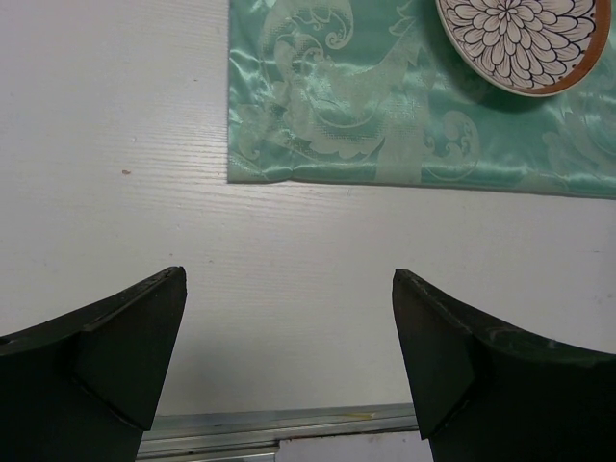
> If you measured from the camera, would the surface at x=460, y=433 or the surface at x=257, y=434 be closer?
The surface at x=460, y=433
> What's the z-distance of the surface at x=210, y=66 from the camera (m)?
About 0.338 metres
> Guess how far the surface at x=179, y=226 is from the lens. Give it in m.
About 0.328 metres
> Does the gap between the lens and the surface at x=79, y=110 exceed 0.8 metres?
No
